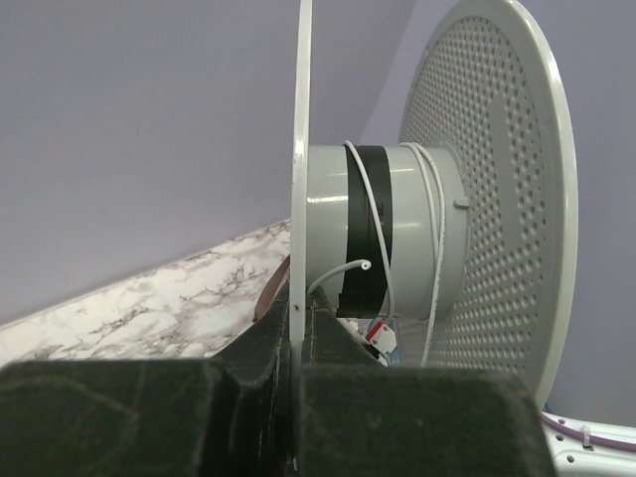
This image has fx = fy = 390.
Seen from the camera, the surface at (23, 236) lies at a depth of 0.548 m.
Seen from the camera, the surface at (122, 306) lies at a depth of 0.712 m.
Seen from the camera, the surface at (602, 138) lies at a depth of 0.554 m.
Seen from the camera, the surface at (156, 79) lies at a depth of 0.516 m.
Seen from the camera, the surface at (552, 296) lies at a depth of 0.096 m.
